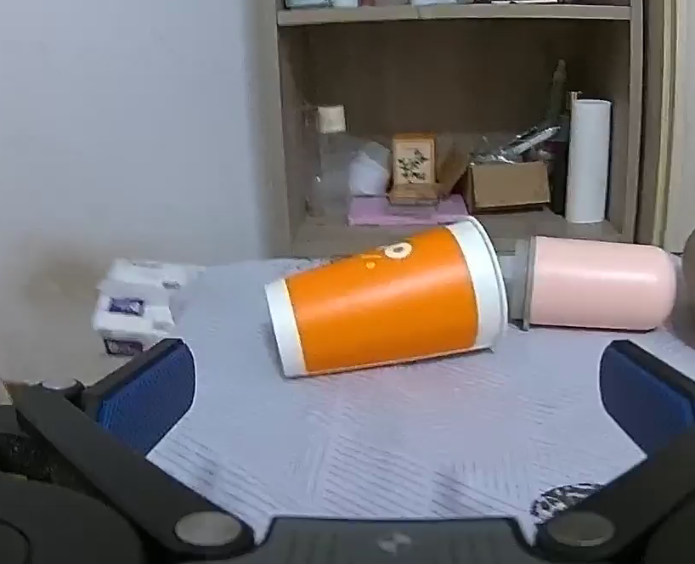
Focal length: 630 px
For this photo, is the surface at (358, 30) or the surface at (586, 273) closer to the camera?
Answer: the surface at (586, 273)
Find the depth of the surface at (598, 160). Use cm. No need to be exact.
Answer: ~85 cm
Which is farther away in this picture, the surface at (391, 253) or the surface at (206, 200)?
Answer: the surface at (206, 200)
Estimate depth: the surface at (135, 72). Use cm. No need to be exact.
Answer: ~114 cm
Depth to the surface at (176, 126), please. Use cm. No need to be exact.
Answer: ~117 cm
